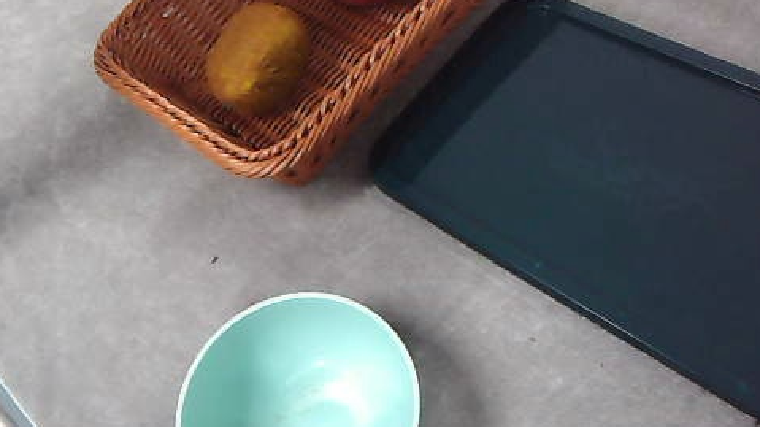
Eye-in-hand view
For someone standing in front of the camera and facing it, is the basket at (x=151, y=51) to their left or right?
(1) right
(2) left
1

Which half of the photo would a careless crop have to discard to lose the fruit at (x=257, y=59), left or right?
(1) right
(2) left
2

